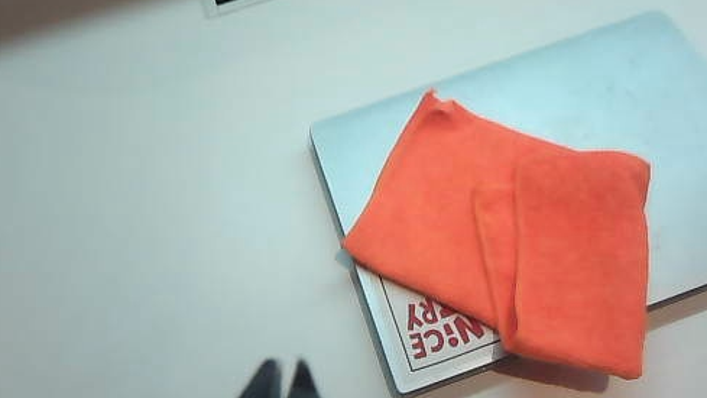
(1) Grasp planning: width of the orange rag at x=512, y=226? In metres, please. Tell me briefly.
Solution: Looks like 0.190 metres.
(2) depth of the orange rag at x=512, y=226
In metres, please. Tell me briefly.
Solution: Close to 0.466 metres.
